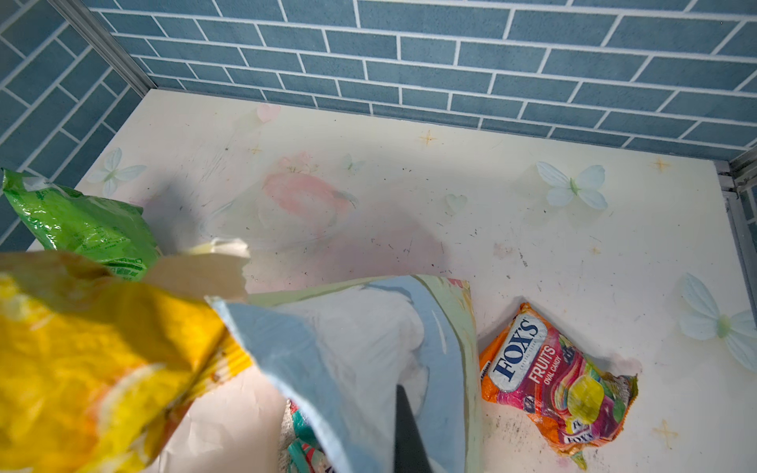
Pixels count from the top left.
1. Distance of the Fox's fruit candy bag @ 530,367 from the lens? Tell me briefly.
That's 29.6 centimeters.
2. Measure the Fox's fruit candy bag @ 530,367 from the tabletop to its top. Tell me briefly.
It's 6.7 centimeters tall.
